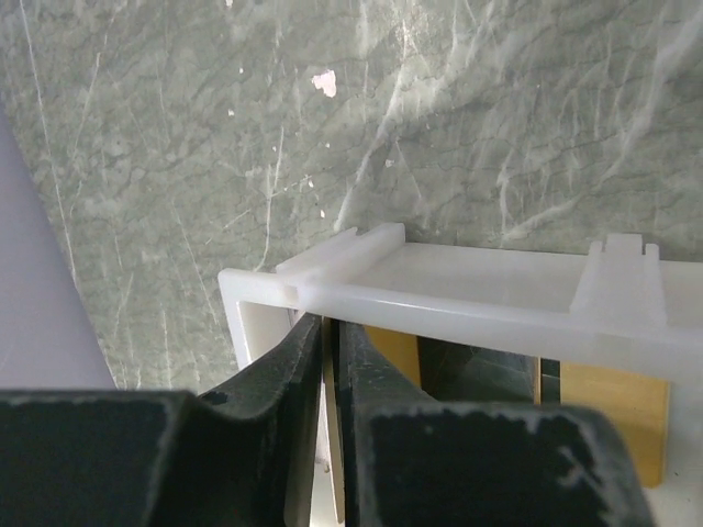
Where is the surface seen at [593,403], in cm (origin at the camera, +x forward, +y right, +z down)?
(17.2, 9.8, 5.5)

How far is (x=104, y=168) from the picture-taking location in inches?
12.29

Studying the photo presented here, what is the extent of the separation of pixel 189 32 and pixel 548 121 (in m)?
0.188

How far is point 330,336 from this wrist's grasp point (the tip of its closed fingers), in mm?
35

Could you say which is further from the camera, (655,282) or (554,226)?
(554,226)

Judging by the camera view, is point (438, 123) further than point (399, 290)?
Yes

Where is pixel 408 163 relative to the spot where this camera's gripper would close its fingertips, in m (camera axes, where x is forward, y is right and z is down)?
(0.038, 0.024, -0.064)

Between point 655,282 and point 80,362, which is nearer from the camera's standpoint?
point 655,282

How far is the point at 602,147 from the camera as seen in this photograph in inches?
5.81

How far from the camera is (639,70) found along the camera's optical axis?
13.5 centimetres

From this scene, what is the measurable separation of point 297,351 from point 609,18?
0.141 m

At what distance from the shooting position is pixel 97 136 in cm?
30.4

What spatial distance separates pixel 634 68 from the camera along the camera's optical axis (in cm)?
13.6

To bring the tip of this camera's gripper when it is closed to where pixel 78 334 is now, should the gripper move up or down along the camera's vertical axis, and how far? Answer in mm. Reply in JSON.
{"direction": "down", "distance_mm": 49}

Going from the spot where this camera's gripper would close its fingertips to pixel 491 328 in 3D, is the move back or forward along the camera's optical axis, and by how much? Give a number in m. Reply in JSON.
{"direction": "back", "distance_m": 0.046}

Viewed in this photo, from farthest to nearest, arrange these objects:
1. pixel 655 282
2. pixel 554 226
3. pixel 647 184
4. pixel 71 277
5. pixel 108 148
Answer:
pixel 71 277 > pixel 108 148 > pixel 554 226 > pixel 647 184 > pixel 655 282

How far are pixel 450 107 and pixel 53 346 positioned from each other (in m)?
0.425

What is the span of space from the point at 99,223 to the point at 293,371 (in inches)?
12.57

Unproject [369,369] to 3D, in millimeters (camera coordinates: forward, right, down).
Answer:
(92, 4, 22)

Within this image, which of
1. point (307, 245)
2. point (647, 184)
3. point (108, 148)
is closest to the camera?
point (647, 184)

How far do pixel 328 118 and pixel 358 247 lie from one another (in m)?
0.072

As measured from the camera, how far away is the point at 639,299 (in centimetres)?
10.4

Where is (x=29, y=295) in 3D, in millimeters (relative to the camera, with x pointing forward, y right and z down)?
(393, -296, 27)

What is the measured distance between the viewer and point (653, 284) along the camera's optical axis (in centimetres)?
11.3

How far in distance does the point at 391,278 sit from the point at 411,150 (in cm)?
6.2

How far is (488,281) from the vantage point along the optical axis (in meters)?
0.145

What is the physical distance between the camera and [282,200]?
0.761 ft
